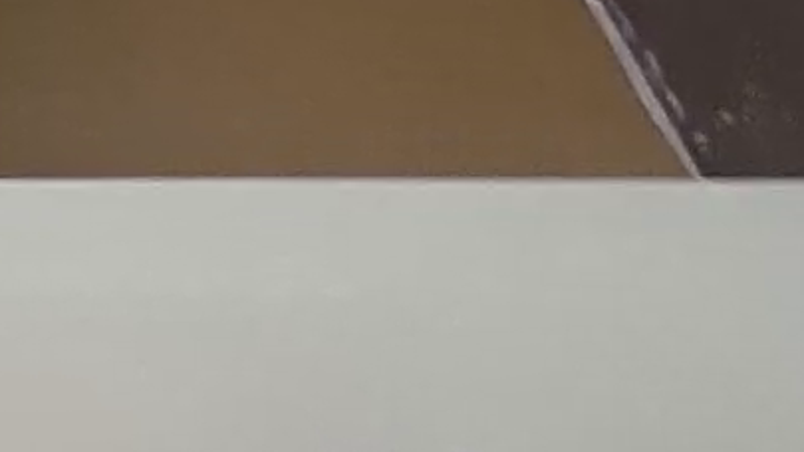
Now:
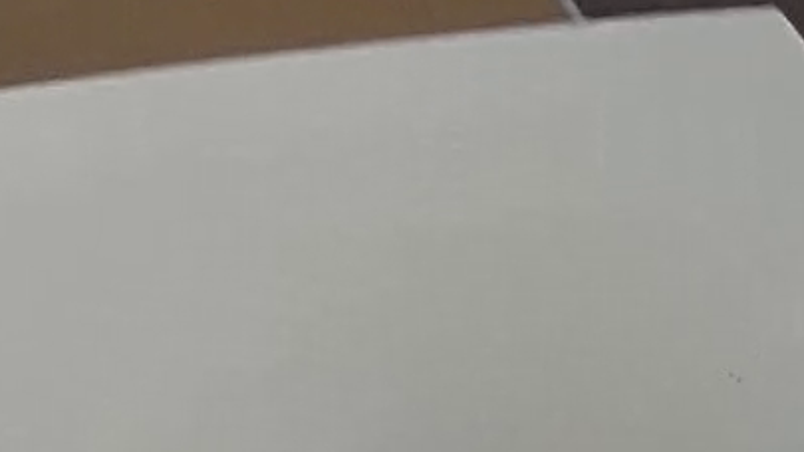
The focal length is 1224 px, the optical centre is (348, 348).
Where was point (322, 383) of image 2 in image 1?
[547, 439]
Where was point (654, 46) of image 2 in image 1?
out of view
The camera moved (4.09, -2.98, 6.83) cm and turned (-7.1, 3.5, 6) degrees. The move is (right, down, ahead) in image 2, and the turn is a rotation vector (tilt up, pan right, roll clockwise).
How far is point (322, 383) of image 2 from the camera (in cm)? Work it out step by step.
Same point in image 1: (547, 439)
Lens distortion: small
With the camera's turn undone = (547, 439) rotated by (7.1, -3.5, -6) degrees = (471, 270)
Parallax in x = 471 - 322 = 149 px
Pixels from centre = 471 - 348 = 123 px
Depth = (focal length * move right - pixels from centre * move ahead) / parallax = (1224 * 4.09 - 123 * 6.83) / 149 = (5006.16 - 840.09) / 149 = 4166.07 / 149 = 28.0 cm
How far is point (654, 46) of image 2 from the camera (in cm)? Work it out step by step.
Same point in image 1: out of view, so can't triangulate
Estimated depth: about 36.7 cm
